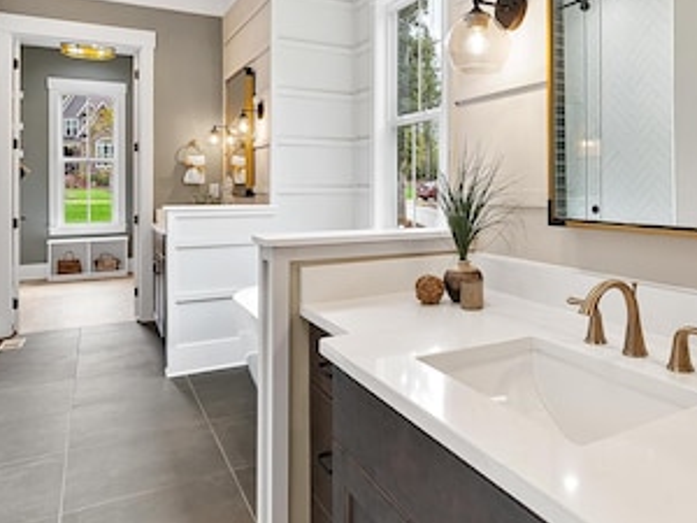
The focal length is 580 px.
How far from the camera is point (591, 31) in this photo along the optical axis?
4.26 ft

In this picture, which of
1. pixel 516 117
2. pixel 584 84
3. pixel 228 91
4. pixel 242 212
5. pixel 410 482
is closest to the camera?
pixel 410 482

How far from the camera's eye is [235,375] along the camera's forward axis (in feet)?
13.5

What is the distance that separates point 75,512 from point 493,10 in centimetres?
235

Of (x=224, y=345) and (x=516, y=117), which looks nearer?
(x=516, y=117)

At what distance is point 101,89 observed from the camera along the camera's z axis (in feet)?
27.6

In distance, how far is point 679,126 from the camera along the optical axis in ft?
3.54

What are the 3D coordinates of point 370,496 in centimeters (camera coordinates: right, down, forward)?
(6, 44, 119)

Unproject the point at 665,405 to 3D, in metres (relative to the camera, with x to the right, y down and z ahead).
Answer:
(0.55, 0.25, 0.96)

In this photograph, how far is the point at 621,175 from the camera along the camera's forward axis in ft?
4.09

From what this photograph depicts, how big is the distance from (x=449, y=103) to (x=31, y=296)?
6433mm

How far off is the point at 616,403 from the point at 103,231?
27.6 feet

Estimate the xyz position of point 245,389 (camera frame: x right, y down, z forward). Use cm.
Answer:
(-55, 73, 383)

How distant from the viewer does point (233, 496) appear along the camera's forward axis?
2.58 meters

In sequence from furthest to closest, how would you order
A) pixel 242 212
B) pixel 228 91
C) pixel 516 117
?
pixel 228 91
pixel 242 212
pixel 516 117

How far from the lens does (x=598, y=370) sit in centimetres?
111

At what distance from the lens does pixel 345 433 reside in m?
1.31

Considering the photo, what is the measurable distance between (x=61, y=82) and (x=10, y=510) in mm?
6873

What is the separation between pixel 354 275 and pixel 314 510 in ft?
2.09

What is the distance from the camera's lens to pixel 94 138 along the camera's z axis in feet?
28.0

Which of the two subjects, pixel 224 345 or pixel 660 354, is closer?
pixel 660 354

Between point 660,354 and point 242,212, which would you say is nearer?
point 660,354

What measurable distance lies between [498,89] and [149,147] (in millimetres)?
4178
